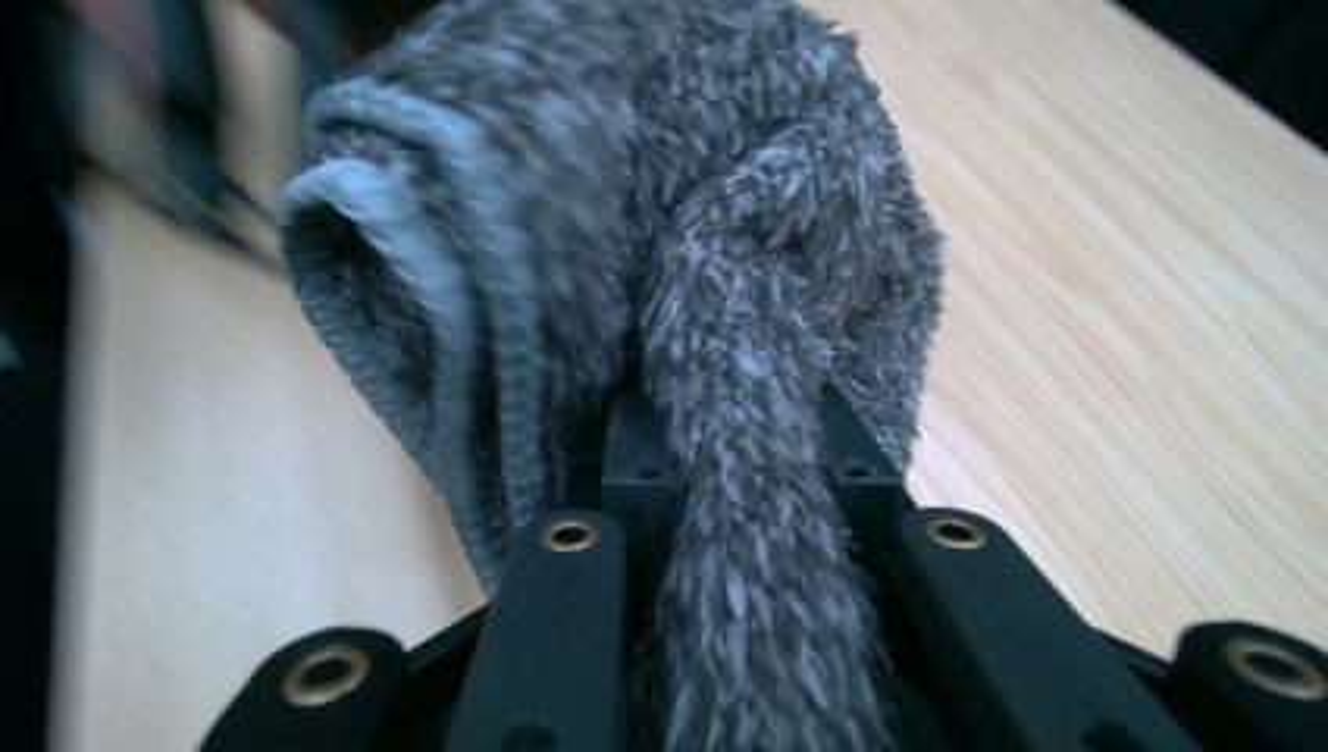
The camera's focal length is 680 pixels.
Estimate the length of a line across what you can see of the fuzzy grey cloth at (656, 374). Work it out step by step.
Physical size ~ 9.6 cm
Edge pixels: (349, 374), (922, 374)
Apparent size = 922 - 349 = 573 px
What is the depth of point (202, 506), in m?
0.180
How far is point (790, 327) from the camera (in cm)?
8.6
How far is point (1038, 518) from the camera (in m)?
0.220
